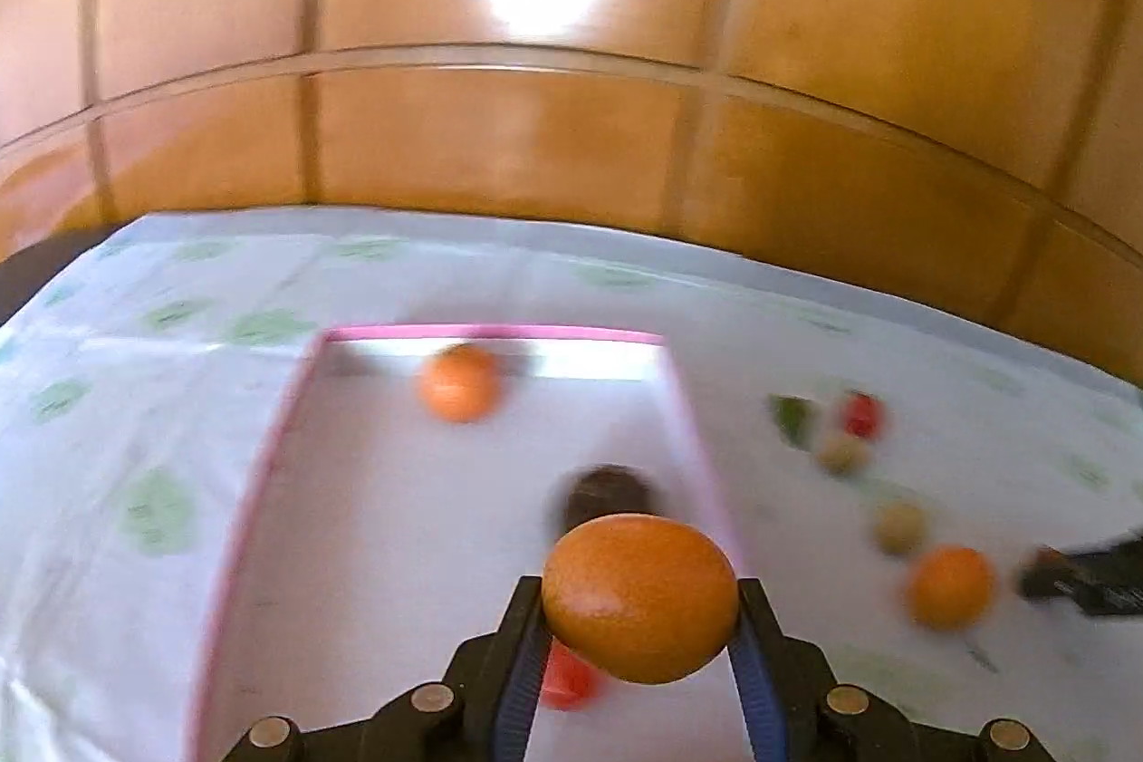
> If this photo were cropped to just its left half, would most of the green leaf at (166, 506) survive the crop?
yes
> If this photo were rotated 90 degrees counterclockwise, would the green leaf be above or below the smooth orange fruit at (638, 592)?
below
> Would the green leaf need a longer hook than the smooth orange fruit at (638, 592) to pull it in to the camera?
yes
